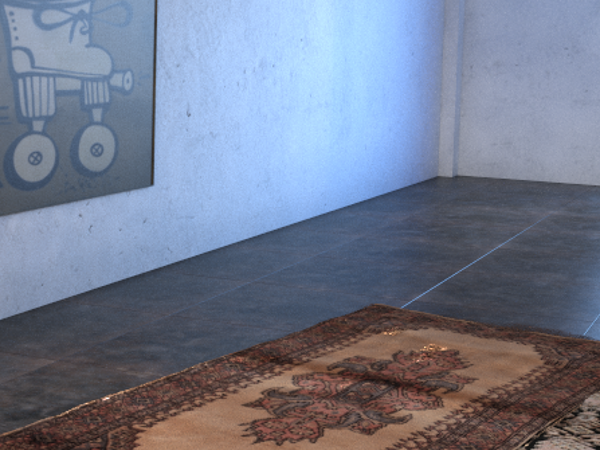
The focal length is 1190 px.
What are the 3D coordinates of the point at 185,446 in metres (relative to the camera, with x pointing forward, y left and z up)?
(4.58, 0.43, -0.84)

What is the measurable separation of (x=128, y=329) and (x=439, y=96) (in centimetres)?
850

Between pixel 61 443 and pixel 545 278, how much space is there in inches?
178

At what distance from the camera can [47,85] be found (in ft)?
22.2

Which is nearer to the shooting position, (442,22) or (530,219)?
(530,219)

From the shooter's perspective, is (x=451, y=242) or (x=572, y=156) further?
(x=572, y=156)

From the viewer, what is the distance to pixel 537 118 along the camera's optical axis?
14.2 meters

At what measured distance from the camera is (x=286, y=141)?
10.1 metres

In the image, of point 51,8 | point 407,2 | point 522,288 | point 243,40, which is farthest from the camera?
point 407,2

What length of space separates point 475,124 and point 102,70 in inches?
313

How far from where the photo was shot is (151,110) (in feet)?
25.8

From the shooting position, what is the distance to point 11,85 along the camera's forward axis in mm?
6446

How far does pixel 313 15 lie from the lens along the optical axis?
10.4 m

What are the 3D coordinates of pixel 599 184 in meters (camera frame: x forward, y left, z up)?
(14.00, -3.51, 0.48)

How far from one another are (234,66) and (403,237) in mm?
2056

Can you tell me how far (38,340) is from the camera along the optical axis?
243 inches

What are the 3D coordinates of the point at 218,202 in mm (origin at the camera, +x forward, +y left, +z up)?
(8969, 617, 175)

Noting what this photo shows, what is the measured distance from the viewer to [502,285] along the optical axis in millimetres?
7986

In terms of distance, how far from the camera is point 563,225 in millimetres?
10789

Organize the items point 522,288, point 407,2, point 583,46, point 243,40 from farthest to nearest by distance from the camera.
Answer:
point 583,46 > point 407,2 > point 243,40 > point 522,288

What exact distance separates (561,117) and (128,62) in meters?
7.76

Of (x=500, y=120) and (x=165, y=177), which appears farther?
(x=500, y=120)

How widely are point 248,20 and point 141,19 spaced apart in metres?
1.67
